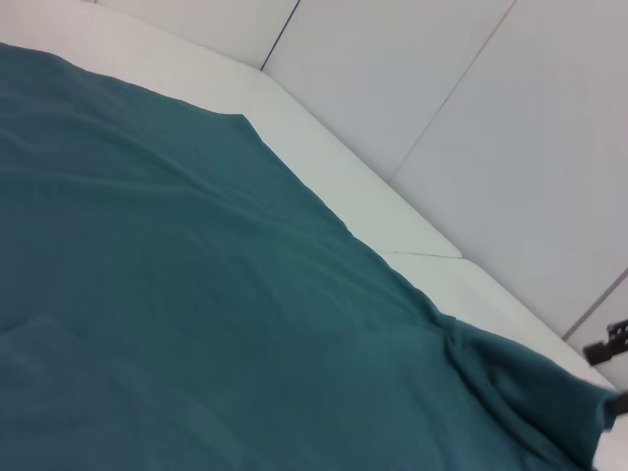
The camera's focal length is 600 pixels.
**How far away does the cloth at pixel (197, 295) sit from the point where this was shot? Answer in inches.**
16.5 in from the camera.

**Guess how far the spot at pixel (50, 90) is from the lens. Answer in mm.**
Depth: 567 mm.

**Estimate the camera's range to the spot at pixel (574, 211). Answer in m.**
It's about 0.830 m away.

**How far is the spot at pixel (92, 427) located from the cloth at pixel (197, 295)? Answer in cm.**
Around 14.9 cm, point to point.

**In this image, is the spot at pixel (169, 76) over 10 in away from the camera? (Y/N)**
Y

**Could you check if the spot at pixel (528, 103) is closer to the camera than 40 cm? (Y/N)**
N

